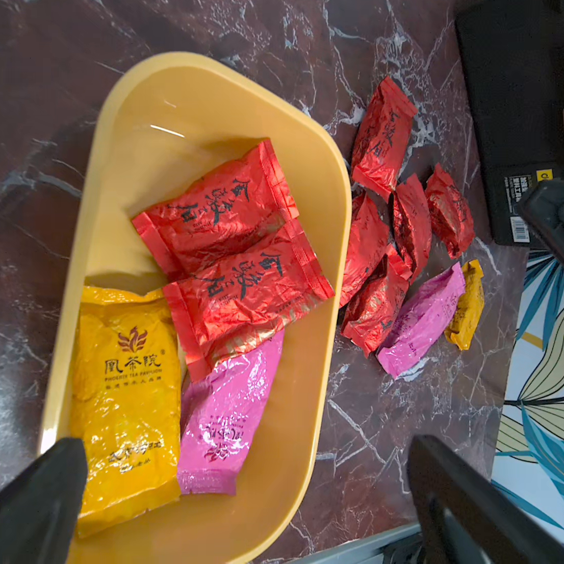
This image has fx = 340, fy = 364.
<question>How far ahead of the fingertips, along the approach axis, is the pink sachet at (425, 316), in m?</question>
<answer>About 0.24 m</answer>
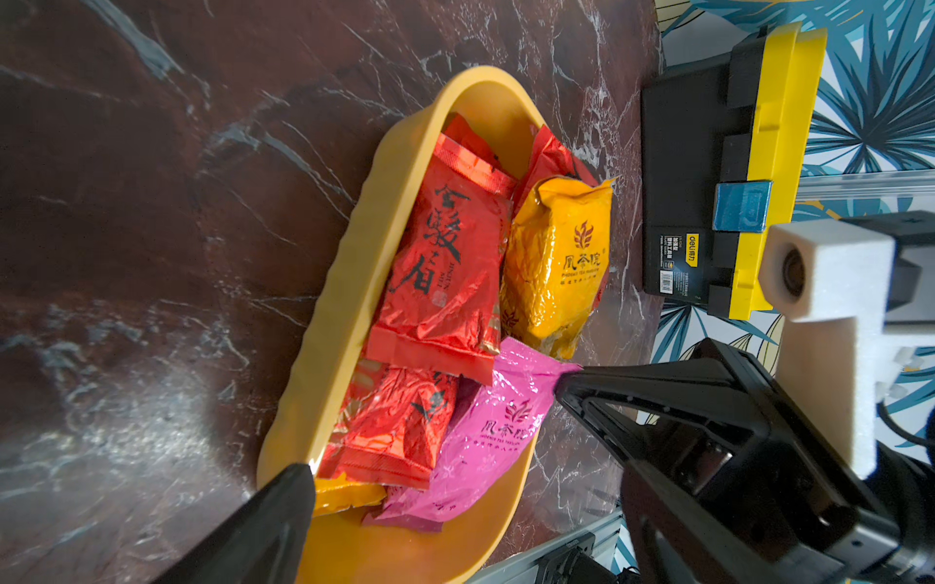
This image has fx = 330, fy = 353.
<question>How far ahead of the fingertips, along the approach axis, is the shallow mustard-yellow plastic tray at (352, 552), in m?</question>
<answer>About 0.03 m</answer>
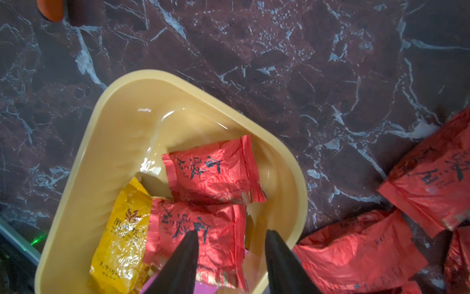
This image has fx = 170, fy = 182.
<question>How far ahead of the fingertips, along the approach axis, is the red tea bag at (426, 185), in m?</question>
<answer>About 0.04 m</answer>
